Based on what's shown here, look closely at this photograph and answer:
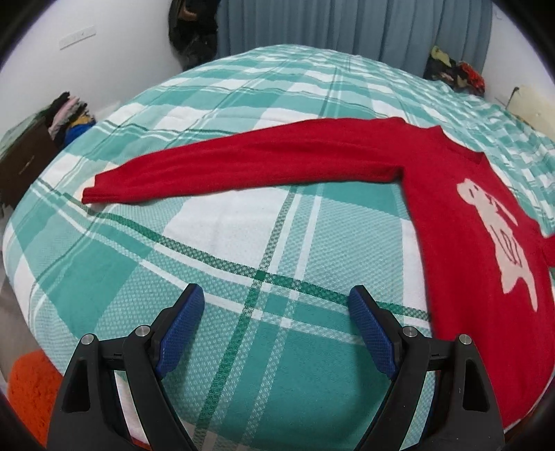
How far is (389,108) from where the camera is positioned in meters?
0.330

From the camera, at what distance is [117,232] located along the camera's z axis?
13.6 cm

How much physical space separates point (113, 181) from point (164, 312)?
17.7cm

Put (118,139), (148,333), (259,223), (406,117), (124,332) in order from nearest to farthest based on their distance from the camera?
(148,333), (124,332), (259,223), (118,139), (406,117)

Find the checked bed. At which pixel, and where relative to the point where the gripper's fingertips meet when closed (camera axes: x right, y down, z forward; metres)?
[221, 347], offset (-0.026, 0.023, -0.038)

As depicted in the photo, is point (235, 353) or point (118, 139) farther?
point (118, 139)

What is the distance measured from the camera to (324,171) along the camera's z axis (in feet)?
0.582

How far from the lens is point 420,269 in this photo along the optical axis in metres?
0.123

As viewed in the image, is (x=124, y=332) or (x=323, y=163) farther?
(x=323, y=163)

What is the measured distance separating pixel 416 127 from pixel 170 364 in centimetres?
40.2

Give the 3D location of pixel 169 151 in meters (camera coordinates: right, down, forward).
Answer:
(-0.116, -0.087, 0.205)

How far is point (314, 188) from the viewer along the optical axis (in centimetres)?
17.0

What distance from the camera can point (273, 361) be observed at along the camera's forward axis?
3.56 inches

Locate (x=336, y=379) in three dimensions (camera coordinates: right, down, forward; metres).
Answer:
(0.031, 0.074, 0.085)

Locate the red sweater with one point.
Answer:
[461,243]

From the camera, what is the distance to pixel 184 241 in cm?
13.4

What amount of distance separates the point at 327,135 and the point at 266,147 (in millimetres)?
73

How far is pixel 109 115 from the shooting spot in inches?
12.04

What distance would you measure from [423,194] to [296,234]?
0.134m
